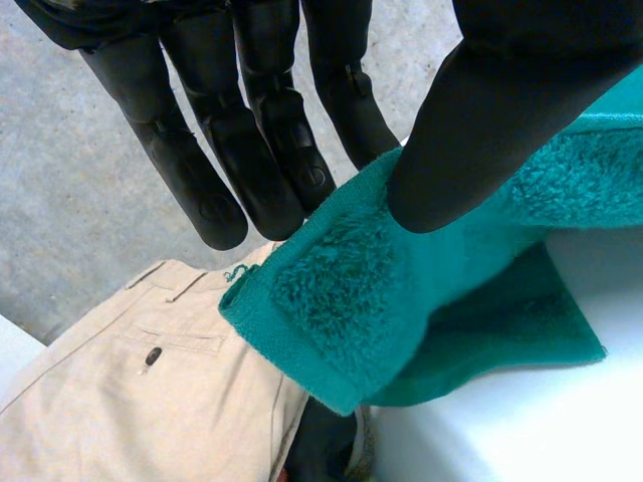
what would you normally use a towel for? drying or wiping things
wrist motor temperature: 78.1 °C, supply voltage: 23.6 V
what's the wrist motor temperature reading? 78.1 °C
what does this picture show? a black robot hand holding a teal towel over a white surface, with someone's beige trousers and a grey floor in view.
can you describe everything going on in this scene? a black robotic hand is pinching a teal, fluffy towel near its corner, with part of it resting on a white surface. below there's a speckled grey floor, and beige trousers with a buttoned pocket are visible at the lower left.
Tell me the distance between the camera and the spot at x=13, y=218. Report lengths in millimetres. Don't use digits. Five hundred thirty-two millimetres
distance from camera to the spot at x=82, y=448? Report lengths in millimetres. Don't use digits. Two hundred sixty-seven millimetres
